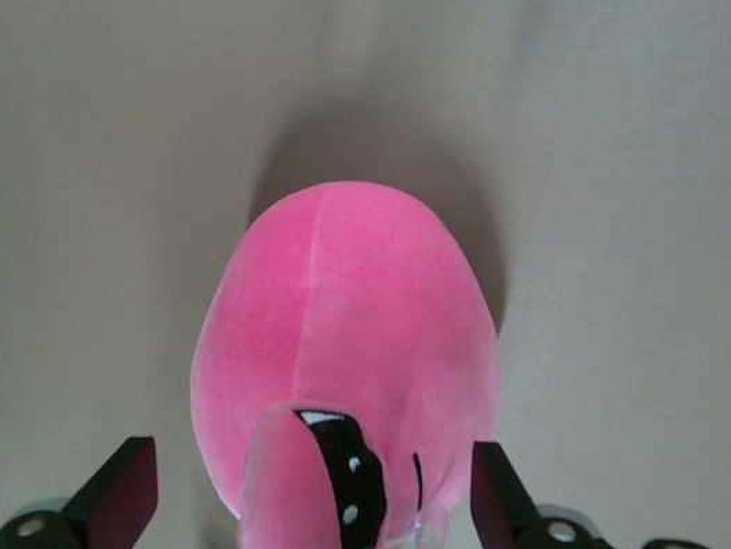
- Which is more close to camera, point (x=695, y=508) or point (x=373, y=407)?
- point (x=373, y=407)
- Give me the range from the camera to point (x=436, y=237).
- Depth: 20.1 centimetres.
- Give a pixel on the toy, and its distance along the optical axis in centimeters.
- (x=345, y=348), 16.4 centimetres
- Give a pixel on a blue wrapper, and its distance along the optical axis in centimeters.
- There isn't a blue wrapper in this view.
